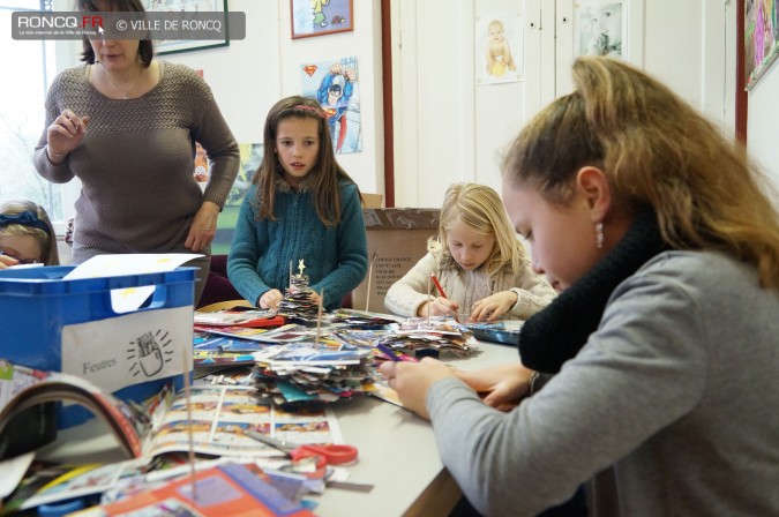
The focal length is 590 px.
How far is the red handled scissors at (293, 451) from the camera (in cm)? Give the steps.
Edge pixels: (244, 434), (357, 451)
True span across the view: about 11.7 cm
Span in pixels = sqrt((357 - 244)^2 + (451 - 434)^2) = 114 px
Distance = focal length * true span / span in pixels = 590 * 11.7 / 114 = 60.6 cm
